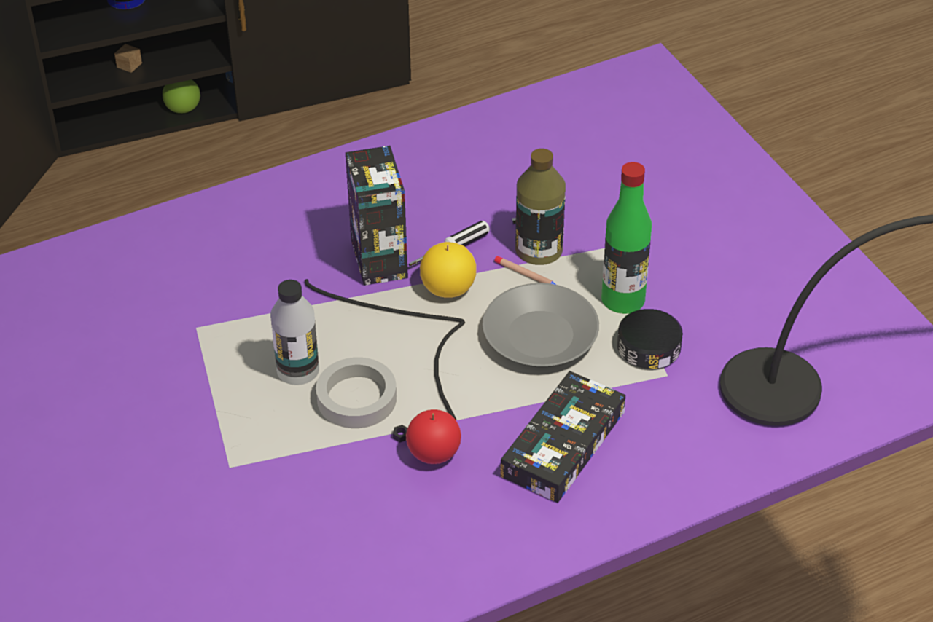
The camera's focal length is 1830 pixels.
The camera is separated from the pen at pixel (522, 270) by 2.5 m.
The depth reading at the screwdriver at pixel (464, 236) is 2.6 m.
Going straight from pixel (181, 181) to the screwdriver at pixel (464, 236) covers 1.6 m.
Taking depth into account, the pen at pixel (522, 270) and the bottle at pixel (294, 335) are 0.4 m apart.
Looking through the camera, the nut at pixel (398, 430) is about 2.3 m away.
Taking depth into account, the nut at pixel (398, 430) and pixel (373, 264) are 0.3 m apart.
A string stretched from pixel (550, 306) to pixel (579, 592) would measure 0.9 m.
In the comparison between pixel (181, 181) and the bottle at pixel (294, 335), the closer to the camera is the bottle at pixel (294, 335).
